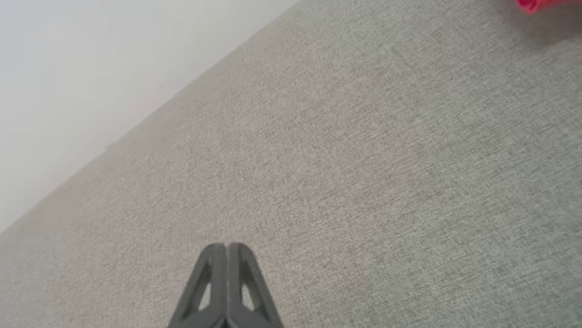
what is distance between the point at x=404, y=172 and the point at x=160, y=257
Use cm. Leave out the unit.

15.8

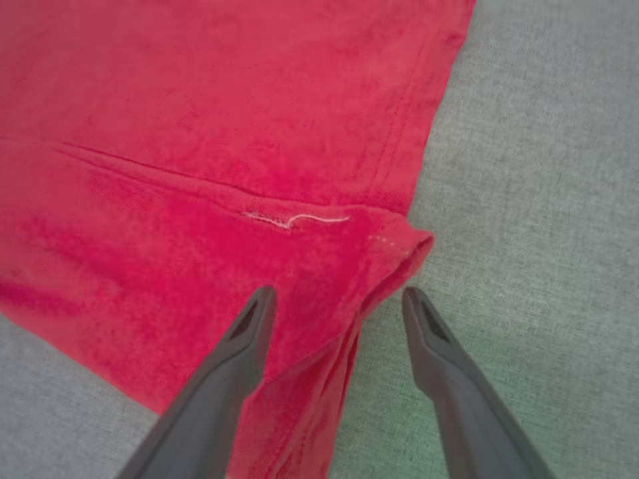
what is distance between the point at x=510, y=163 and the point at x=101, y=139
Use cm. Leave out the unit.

19.3

